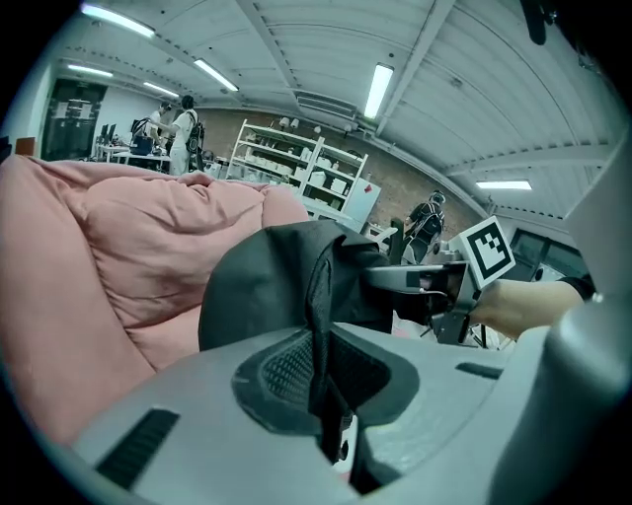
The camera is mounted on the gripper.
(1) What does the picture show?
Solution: A wide-angle view from a gripper holding dark fabric beside a puffy pink seat, with shelves and people in the room behind.
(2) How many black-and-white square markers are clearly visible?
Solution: There is one black-and-white square marker clearly visible.
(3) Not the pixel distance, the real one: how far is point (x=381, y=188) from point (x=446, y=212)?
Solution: 2.08 metres
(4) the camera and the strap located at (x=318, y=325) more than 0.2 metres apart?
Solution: no
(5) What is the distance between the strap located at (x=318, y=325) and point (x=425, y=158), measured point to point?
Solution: 4.50 metres
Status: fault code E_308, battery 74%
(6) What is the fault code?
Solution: The fault code is E_308.
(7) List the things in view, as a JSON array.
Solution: ["pink padded seat", "dark fabric", "gripper", "black-and-white square marker", "arm", "shelves", "people", "ceiling lights", "brick wall"]
